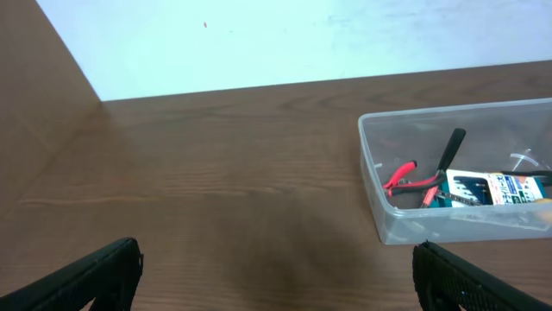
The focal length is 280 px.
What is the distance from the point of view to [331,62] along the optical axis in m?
0.681

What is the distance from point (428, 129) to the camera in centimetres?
45.5

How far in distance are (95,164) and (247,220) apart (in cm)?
37.7

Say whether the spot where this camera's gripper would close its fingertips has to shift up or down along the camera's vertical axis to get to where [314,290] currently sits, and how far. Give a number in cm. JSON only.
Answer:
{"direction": "down", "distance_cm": 13.8}

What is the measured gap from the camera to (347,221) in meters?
0.420

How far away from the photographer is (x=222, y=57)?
68.2 centimetres

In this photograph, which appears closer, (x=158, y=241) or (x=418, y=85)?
(x=158, y=241)

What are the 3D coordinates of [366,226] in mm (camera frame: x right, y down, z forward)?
(131, 104, 410)

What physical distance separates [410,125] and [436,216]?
0.183 m

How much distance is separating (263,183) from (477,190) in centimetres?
32.8

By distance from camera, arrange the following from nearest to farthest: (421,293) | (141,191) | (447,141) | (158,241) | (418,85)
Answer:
1. (421,293)
2. (158,241)
3. (447,141)
4. (141,191)
5. (418,85)

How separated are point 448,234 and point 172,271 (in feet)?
1.233

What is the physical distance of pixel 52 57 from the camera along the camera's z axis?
64.0cm

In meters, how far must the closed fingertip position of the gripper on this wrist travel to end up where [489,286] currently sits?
0.059

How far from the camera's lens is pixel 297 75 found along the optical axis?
707 millimetres

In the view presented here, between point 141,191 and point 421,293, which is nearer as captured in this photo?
point 421,293

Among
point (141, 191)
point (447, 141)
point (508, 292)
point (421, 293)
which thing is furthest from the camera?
point (141, 191)

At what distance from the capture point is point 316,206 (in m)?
0.447

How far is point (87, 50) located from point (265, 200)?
0.597m

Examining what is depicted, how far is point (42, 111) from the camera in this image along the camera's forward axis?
0.609 m

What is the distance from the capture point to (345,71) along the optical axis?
696 millimetres

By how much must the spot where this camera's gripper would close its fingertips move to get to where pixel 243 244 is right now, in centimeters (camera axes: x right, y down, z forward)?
(-5.0, 9.6, 31.9)

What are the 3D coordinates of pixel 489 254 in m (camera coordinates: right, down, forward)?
(0.275, 0.128, 0.360)

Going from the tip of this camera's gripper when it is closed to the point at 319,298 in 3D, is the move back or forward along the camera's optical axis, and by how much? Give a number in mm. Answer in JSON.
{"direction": "forward", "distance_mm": 253}

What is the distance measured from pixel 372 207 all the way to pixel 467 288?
1.187ft

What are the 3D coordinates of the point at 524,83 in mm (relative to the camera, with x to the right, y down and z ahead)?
(544, -160, 610)

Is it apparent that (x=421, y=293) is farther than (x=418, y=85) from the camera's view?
No
